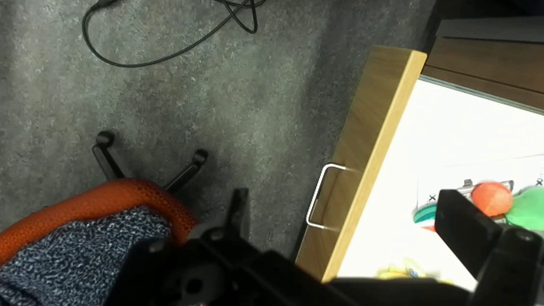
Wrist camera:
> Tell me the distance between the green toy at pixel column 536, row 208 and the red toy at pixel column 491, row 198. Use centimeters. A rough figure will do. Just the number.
7
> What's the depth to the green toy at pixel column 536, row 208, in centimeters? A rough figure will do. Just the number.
52
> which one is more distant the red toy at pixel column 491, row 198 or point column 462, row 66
point column 462, row 66
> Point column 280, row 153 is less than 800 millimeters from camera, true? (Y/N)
N
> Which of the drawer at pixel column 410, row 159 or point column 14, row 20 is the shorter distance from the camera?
drawer at pixel column 410, row 159
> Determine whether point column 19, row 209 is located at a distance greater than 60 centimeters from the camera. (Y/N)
Y
